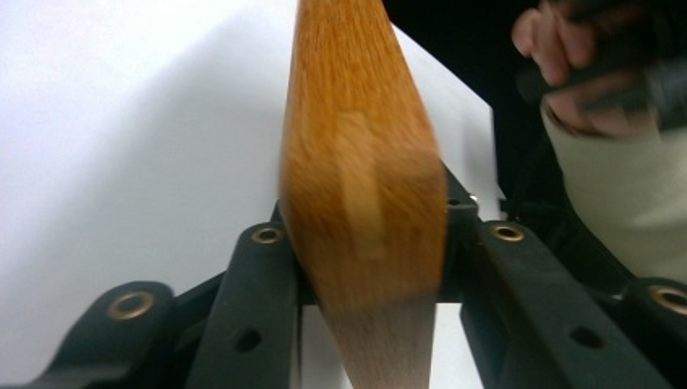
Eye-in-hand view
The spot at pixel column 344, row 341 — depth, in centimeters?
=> About 8.4cm.
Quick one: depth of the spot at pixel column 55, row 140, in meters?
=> Somewhere near 0.140m.
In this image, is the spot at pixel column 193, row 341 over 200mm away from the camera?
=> No
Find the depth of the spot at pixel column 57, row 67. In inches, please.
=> Roughly 6.2in from the viewpoint.
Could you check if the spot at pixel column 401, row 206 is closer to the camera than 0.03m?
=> No
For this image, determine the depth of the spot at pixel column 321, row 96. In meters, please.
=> It's about 0.069m away.
